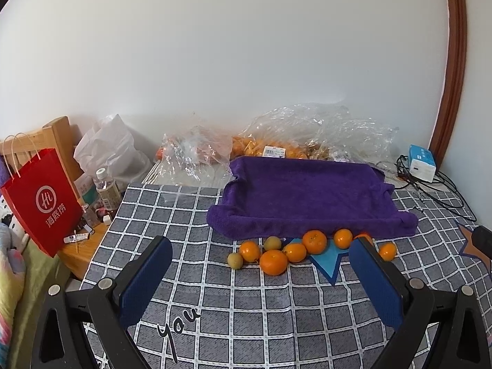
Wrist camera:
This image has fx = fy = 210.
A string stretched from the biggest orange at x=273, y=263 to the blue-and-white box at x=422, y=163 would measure fifty-four centimetres.
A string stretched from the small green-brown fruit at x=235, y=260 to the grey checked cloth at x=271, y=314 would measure ten centimetres.
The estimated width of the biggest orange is four centimetres.
